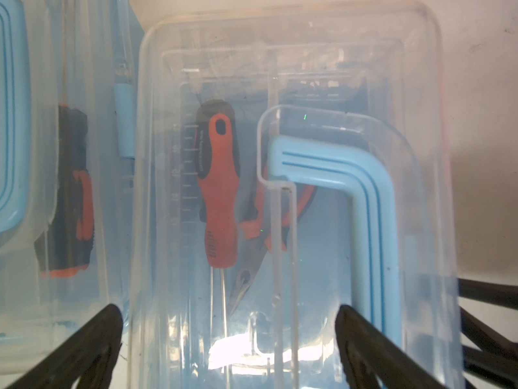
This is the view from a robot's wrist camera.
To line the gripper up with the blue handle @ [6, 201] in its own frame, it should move 11 cm left and 4 cm up.
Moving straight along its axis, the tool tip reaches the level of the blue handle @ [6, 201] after 3 cm.
